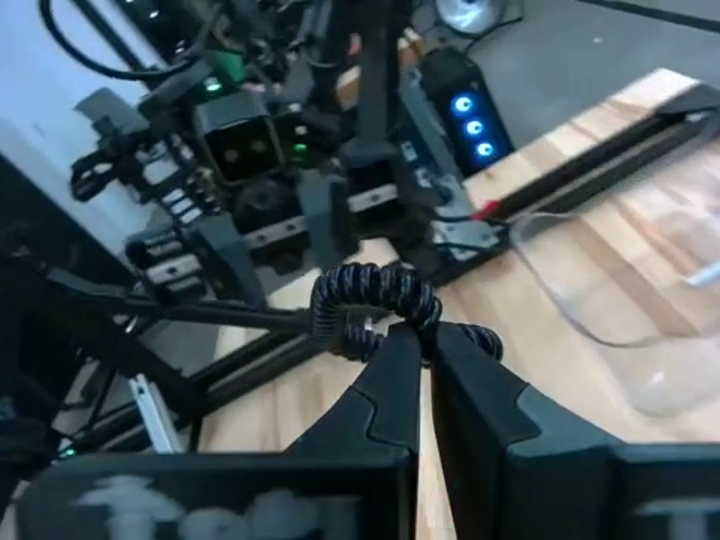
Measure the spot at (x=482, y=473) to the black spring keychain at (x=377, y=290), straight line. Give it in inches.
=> ~2 inches
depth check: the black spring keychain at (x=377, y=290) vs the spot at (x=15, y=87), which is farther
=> the spot at (x=15, y=87)
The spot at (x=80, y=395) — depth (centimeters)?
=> ~287 centimeters
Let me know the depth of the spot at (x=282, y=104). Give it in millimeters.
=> ~310 millimeters
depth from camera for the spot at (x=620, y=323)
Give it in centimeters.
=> ~42 centimeters
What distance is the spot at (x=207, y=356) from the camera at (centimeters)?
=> ~71 centimeters
